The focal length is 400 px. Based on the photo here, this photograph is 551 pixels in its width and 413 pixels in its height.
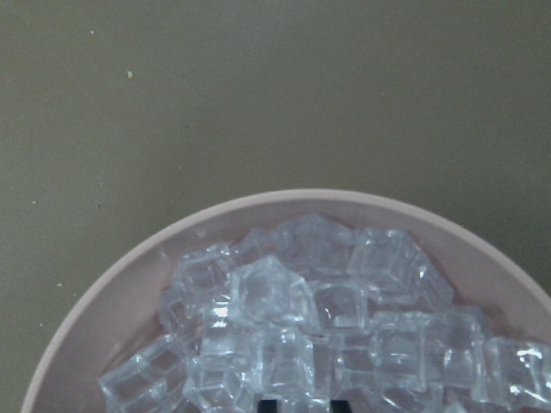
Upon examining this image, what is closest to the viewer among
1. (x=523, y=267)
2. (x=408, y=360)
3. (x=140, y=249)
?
(x=140, y=249)

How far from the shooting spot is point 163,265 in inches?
5.91

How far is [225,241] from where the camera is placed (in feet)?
0.516

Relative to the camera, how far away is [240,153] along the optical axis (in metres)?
0.233

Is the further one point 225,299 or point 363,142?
point 363,142

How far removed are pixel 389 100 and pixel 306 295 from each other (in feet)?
0.431

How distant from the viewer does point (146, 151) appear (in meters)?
0.234

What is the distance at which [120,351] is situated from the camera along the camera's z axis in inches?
6.54

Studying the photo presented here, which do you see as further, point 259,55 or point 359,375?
point 259,55

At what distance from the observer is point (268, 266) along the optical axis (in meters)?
0.165

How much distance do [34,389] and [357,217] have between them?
0.125 meters

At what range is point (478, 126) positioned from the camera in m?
0.231

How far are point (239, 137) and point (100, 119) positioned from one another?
83mm

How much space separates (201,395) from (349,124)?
0.161 m

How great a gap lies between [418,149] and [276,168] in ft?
0.271

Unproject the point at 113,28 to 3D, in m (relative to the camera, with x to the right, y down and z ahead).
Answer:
(-0.097, -0.107, 0.237)

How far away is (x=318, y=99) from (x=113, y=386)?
0.179 metres

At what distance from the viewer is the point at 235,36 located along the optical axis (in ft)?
0.774

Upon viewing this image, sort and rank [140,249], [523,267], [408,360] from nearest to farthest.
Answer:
[140,249]
[408,360]
[523,267]

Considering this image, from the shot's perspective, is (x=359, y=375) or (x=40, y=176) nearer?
(x=359, y=375)

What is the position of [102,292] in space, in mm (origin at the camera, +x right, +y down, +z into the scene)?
(-58, 28, 135)

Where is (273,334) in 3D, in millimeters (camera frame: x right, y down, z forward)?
(-1, 51, 164)

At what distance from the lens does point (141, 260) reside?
0.138 metres
